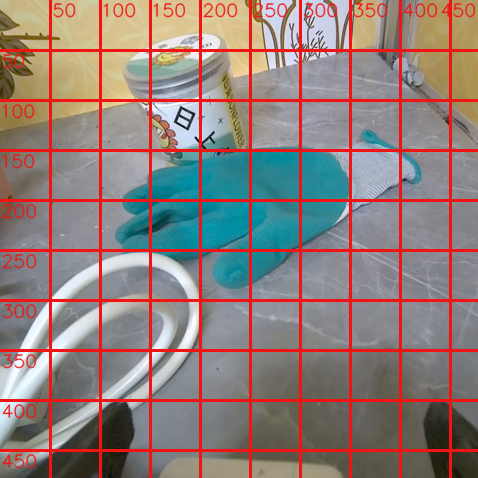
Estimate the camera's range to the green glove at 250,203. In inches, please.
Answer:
8.9 in
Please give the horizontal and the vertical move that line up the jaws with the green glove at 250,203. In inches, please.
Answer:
Left by 0.6 in / up by 0.4 in
